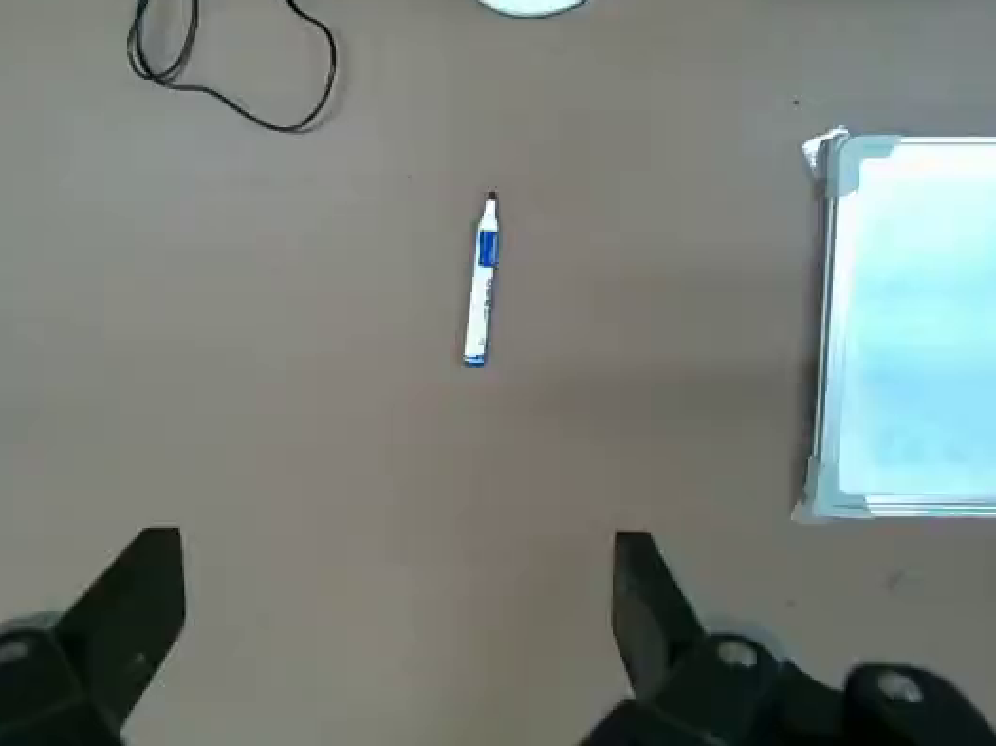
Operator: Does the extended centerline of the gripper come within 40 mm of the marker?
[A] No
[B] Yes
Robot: A
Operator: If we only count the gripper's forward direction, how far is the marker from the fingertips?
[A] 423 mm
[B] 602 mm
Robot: A
